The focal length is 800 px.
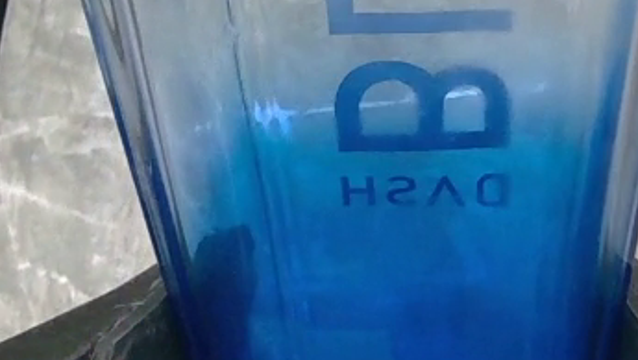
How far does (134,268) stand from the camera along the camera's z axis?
314 mm

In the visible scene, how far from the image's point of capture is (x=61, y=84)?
347 millimetres

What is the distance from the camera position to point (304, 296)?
102mm

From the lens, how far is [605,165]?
90 millimetres

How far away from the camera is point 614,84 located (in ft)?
0.277

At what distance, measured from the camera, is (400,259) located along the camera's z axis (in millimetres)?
97

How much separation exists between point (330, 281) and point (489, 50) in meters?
0.035

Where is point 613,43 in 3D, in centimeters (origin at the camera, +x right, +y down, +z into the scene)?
(3.1, -1.5, 8.2)

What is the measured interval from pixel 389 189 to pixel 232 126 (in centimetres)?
1.9

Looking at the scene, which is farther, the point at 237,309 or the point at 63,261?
the point at 63,261

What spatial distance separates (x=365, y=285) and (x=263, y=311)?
0.045 feet

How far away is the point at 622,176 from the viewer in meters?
0.091

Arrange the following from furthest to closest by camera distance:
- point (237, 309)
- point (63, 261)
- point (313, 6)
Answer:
point (63, 261) → point (237, 309) → point (313, 6)

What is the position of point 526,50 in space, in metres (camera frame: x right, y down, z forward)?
(0.022, -0.014, 0.083)

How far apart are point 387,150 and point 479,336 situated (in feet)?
0.097

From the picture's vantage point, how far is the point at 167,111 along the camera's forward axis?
0.092 metres

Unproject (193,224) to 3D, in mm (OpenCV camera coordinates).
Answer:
(-15, 5, 100)

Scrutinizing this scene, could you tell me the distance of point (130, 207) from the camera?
0.323 meters

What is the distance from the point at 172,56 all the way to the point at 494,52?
34 millimetres

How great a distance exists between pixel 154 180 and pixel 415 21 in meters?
0.037

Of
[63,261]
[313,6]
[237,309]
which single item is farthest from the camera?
[63,261]

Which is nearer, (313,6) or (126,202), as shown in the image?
(313,6)
